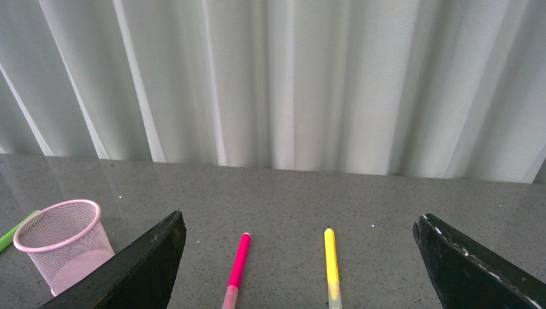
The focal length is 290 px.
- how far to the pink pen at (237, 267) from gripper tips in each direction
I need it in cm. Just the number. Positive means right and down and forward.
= [-6.4, +28.2, +21.5]
